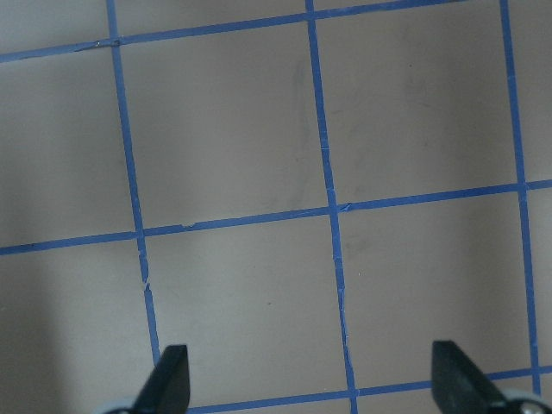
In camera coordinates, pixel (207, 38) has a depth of 48.5cm.
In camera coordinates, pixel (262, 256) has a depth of 50.1cm.
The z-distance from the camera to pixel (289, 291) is 50.3cm.
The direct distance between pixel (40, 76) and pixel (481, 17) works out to 54.2cm.
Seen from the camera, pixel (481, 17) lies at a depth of 48.0cm.
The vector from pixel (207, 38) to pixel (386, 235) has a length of 32.7cm.
